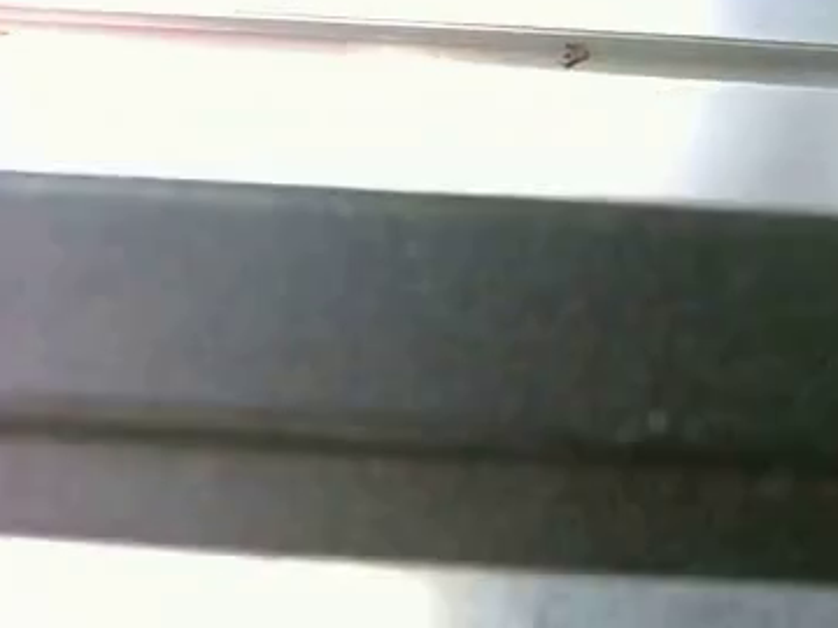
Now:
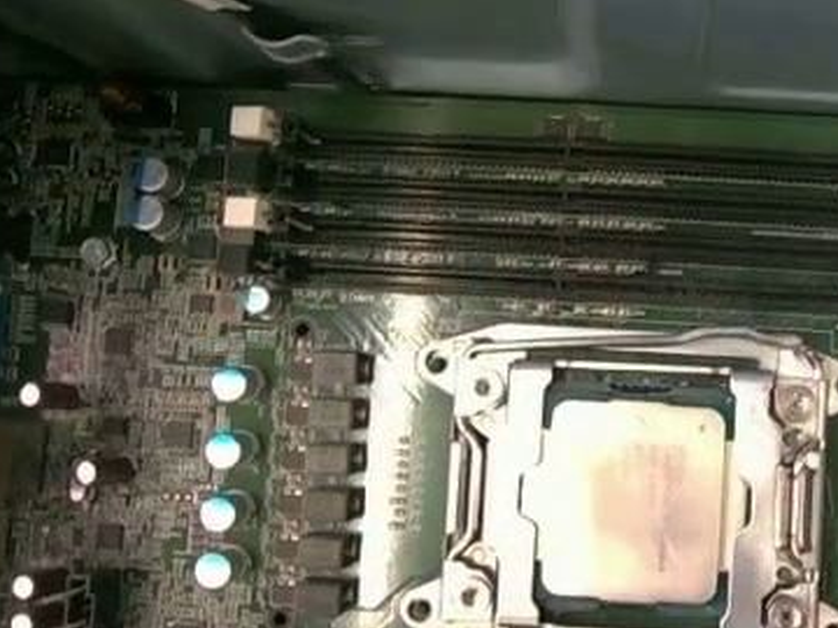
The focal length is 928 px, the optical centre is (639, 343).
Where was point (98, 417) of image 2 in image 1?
out of view
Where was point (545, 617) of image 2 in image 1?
out of view
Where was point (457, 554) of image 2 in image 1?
out of view
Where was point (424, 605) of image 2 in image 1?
out of view
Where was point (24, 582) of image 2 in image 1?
out of view
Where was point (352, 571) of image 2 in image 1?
out of view
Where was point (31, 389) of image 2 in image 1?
out of view
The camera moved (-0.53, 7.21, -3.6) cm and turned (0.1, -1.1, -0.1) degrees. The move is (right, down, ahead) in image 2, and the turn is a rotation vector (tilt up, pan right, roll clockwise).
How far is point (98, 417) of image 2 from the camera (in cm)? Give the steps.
Same point in image 1: out of view, so can't triangulate
Depth: about 21.2 cm
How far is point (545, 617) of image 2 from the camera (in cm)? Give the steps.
Same point in image 1: out of view, so can't triangulate
Depth: about 20.5 cm
